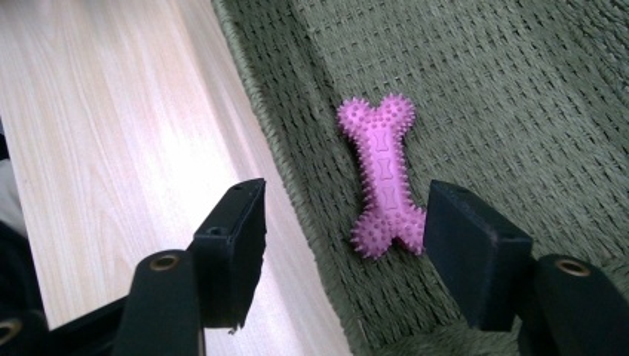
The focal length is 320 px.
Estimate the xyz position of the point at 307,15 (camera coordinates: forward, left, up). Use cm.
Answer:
(29.3, 0.6, 14.8)

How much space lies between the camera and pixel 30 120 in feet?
1.001

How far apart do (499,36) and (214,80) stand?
24.9 cm

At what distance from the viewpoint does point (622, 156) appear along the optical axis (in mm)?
236

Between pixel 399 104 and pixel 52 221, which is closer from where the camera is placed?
pixel 399 104

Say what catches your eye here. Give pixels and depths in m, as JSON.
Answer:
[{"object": "pink spiky bone-shaped toy", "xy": [384, 174], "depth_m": 0.223}]

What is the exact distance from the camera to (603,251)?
0.733 ft

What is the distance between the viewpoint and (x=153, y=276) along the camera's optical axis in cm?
6.2

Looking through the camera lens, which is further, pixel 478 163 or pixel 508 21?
pixel 508 21

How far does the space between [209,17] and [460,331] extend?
0.338 metres

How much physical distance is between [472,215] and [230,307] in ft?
0.201

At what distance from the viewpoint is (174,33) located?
1.017ft

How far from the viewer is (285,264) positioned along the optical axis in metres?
0.248

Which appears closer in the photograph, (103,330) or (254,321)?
(103,330)

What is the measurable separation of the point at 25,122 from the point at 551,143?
46.0cm

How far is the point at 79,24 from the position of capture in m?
0.326

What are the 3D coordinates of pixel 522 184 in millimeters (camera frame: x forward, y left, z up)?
(239, -156, -5)

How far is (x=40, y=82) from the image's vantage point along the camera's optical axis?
0.315 m
